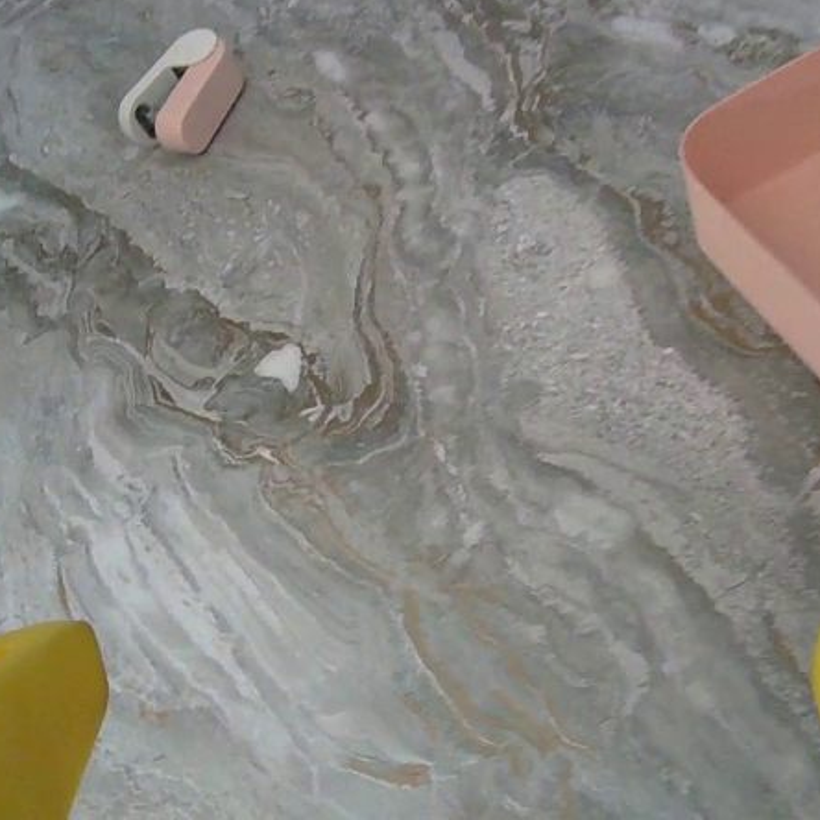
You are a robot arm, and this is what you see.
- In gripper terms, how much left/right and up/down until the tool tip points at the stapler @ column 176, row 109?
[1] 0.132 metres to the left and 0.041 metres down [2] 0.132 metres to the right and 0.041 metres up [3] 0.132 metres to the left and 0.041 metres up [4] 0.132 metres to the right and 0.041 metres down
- 3
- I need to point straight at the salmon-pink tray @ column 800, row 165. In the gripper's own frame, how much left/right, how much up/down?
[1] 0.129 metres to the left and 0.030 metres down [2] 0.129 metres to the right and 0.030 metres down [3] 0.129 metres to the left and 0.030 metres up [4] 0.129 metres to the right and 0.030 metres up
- 4
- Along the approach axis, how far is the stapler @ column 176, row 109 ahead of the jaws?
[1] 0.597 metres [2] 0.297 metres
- 2
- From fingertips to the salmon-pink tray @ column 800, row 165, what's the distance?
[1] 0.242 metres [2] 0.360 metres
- 1
